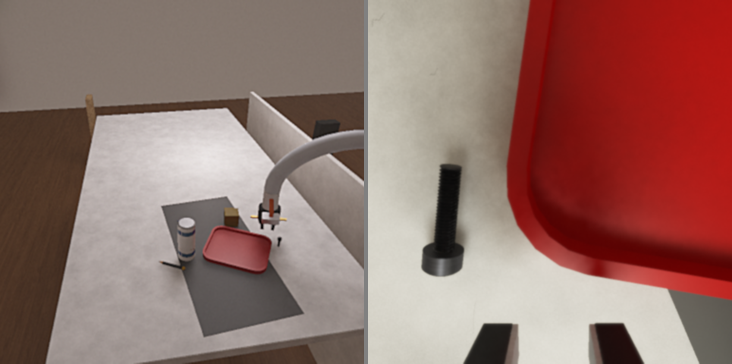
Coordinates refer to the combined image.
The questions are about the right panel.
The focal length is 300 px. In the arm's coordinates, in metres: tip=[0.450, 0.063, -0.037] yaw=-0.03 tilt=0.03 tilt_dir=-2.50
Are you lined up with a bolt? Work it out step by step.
Bolt: at (444, 247)
Going straight down, the gripper lands at: (555, 284)
Offset right in the image: about -0.042 m
Offset up in the image: about 0.021 m
Image right, in the arm's axes = (cos(yaw), sin(yaw)) = (cos(-0.03), sin(-0.03)) = (1.000, -0.030)
Image up, in the arm's axes = (-sin(yaw), cos(yaw)) = (0.030, 1.000)
Move = offset right * image right + offset up * image up = -0.042 * (1.000, -0.030) + 0.021 * (0.030, 1.000) = (-0.041, 0.022) m
Goal = tip + move = (0.450, 0.063) + (-0.041, 0.022) = (0.409, 0.085) m
Distance to move = sqrt((-0.041)^2 + 0.022^2) = 0.047 m
Lined up (within 0.02 m)? 0.047 >= 0.02, so no
